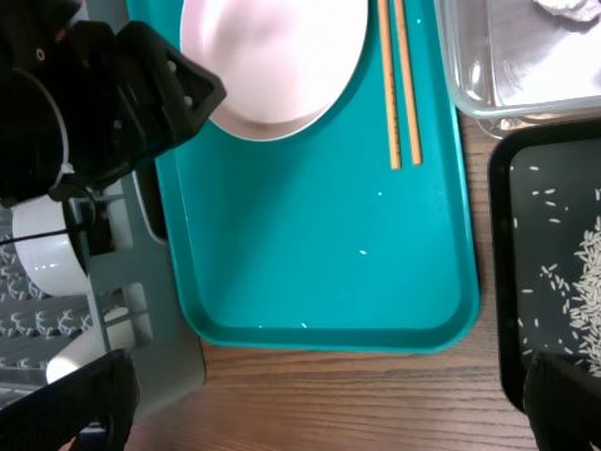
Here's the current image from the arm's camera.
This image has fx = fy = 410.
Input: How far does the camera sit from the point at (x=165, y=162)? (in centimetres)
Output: 43.2
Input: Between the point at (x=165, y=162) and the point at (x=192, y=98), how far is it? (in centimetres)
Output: 19.8
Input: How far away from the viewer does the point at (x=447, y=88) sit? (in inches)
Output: 10.8
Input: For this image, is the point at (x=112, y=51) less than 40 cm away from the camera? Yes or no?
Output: Yes.
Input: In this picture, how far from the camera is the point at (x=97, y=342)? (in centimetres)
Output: 37.4
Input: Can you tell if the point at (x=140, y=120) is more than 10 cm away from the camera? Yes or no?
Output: Yes.
